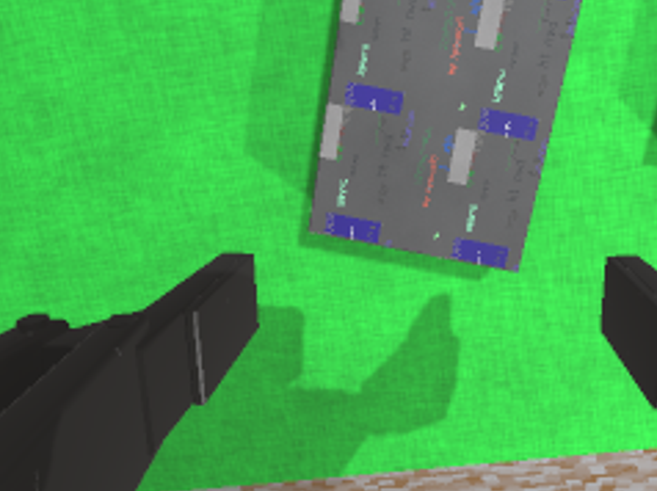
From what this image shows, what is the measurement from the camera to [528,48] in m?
0.180

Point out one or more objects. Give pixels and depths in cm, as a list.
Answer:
- box (443, 103): 19.5 cm

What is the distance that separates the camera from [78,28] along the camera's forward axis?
0.264m

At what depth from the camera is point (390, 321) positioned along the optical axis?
27.1 centimetres

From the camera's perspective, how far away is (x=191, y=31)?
25.0 cm

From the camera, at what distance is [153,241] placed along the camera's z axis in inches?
11.40

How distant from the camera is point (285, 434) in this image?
30.7 centimetres

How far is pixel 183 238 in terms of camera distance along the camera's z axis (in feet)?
0.935
